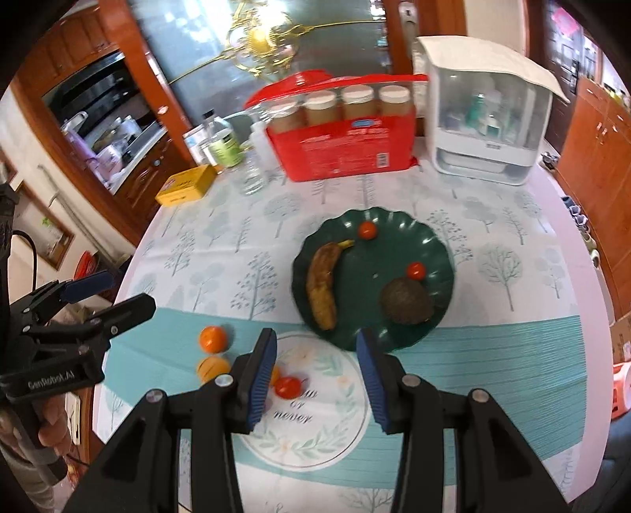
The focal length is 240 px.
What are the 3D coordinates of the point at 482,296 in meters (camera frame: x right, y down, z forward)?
(0.250, 0.038, 0.298)

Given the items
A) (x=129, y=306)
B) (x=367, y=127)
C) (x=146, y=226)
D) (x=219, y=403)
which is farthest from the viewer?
(x=146, y=226)

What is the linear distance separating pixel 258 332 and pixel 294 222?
0.710ft

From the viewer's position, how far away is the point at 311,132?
38.2 cm

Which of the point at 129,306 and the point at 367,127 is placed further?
the point at 367,127

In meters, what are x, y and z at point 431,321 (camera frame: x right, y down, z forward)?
(0.147, 0.064, 0.279)

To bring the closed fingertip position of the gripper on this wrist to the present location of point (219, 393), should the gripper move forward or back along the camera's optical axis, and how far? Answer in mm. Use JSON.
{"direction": "back", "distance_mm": 61}

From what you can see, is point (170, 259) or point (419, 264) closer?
point (419, 264)

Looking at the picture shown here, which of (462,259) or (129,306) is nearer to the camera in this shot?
(129,306)

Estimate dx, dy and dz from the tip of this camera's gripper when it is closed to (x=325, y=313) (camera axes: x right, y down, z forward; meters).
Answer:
(0.011, 0.018, 0.179)

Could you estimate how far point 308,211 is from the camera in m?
0.46

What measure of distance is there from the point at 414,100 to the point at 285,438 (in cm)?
58.2

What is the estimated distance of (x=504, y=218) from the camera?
1.148ft

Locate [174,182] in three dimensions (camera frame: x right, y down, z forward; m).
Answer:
(-0.429, -0.267, 0.599)

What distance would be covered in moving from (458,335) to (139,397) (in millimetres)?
571

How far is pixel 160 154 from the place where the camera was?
128.6cm

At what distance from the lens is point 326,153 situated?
1.409 ft

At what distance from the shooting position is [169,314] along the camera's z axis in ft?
1.35

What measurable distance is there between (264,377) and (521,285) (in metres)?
0.40

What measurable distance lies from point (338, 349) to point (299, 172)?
364mm

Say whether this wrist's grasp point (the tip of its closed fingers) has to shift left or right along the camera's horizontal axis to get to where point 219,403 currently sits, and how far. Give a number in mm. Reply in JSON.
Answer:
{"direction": "left", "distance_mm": 32}

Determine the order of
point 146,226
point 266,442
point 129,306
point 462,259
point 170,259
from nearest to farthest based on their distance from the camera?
1. point 129,306
2. point 266,442
3. point 462,259
4. point 170,259
5. point 146,226

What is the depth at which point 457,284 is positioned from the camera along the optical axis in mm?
318

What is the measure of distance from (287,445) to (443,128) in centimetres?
57.2

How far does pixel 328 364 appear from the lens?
30.9cm

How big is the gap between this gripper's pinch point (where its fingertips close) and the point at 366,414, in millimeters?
207

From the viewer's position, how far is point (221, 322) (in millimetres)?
378
